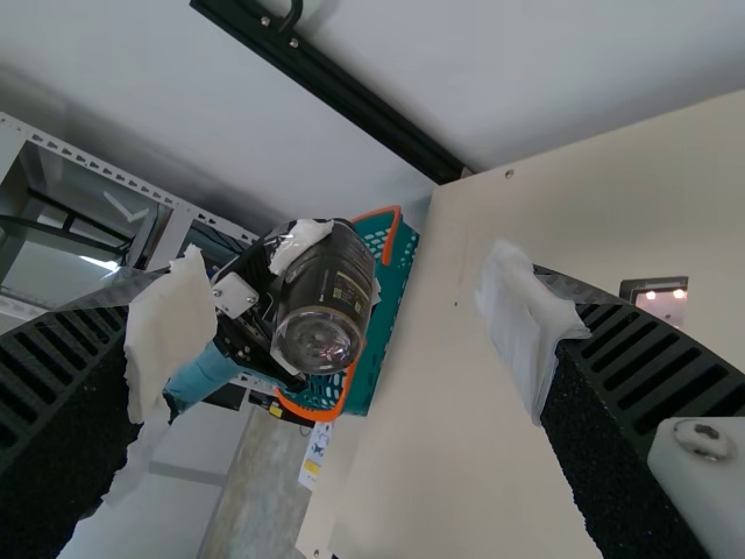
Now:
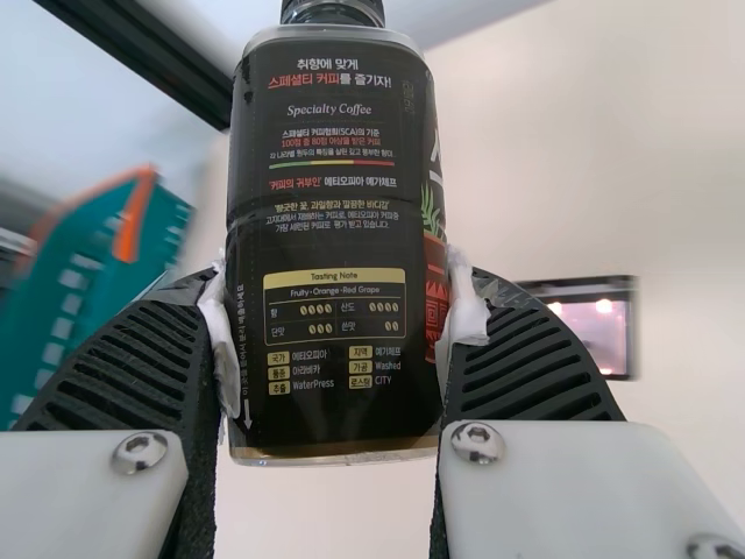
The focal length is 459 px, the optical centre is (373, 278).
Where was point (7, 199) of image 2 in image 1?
[272, 224]
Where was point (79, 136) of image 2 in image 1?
[338, 185]
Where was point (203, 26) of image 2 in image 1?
[436, 124]
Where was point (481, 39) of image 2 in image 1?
[616, 136]
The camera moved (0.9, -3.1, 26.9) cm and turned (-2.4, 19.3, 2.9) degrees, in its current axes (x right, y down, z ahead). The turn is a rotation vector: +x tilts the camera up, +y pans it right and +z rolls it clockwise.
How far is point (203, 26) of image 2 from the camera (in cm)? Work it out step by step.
Same point in image 1: (436, 124)
Lens distortion: small
Without the rotation = (436, 124) rotated by (2.4, -19.3, -2.9) degrees = (271, 101)
Shift in y = 101 − 26 = 75 px
Pixels from centre = 101 − 278 = -177 px
Depth = (focal length × move down − pixels from centre × move ahead) ÷ shift = (459 × (-3.1) − (-177) × 26.9) ÷ 75 = (-1422.9 − (-4761.3)) ÷ 75 = 3338.4 ÷ 75 = 44.5 cm
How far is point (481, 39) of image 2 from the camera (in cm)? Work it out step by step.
Same point in image 1: (616, 136)
Lens distortion: small
Without the rotation = (616, 136) rotated by (2.4, -19.3, -2.9) degrees = (437, 123)
Shift in y = 123 − 39 = 84 px
Pixels from centre = 123 − 278 = -155 px
Depth = (focal length × move down − pixels from centre × move ahead) ÷ shift = (459 × (-3.1) − (-155) × 26.9) ÷ 84 = (-1422.9 − (-4169.5)) ÷ 84 = 2746.6 ÷ 84 = 32.7 cm
